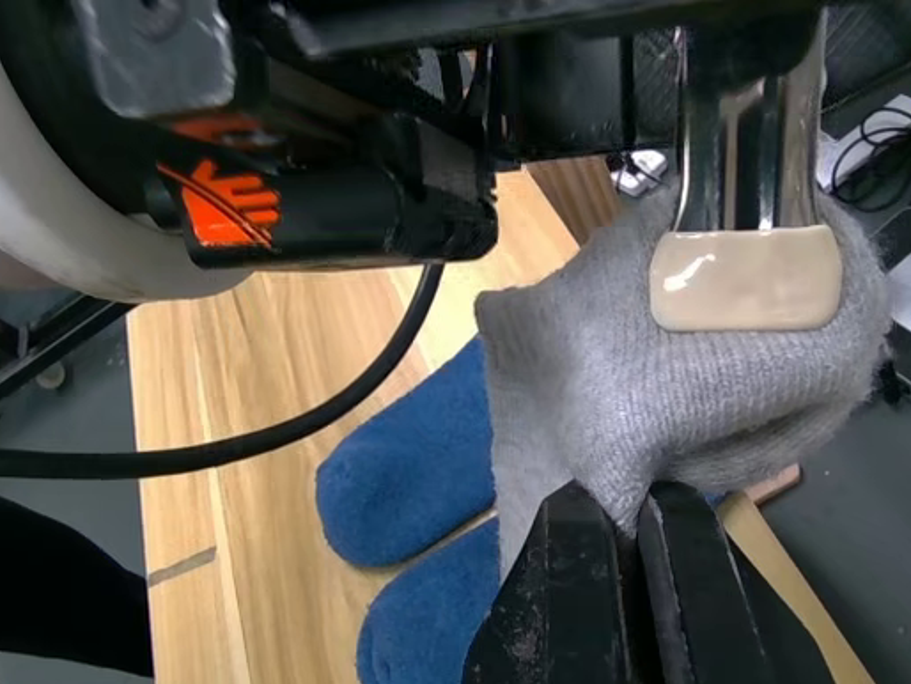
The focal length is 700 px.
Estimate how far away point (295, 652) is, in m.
0.317
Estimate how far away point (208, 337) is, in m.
0.433
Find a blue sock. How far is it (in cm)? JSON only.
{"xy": [406, 479], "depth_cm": 32.8}
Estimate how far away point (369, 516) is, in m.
0.320
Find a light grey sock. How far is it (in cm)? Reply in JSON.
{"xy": [615, 403], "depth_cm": 8.8}
